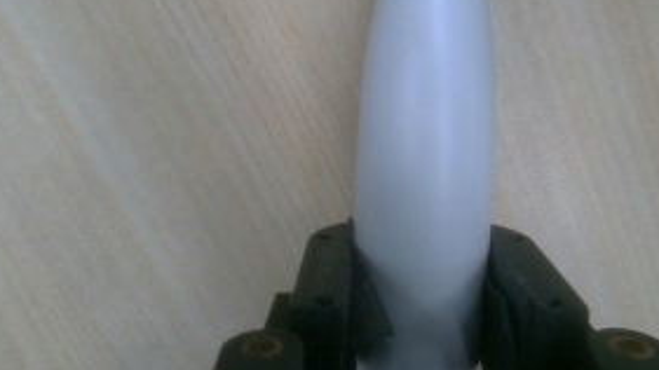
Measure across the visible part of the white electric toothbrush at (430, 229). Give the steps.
Physical size ~ 2.4 cm
Edge pixels: (354, 227), (488, 232)
Size in pixels = sqrt((488 - 354)**2 + (232 - 227)**2) = 134 px
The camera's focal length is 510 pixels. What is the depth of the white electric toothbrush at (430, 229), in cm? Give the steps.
Depth = focal length * physical size / size in pixels = 510 * 2.4 / 134 = 9.1 cm
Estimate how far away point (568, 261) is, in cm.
13.1
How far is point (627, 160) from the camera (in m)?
0.127
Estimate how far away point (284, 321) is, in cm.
7.9
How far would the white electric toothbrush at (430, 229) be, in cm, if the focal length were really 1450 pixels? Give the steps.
Depth = focal length * physical size / size in pixels = 1450 * 2.4 / 134 = 26.0 cm
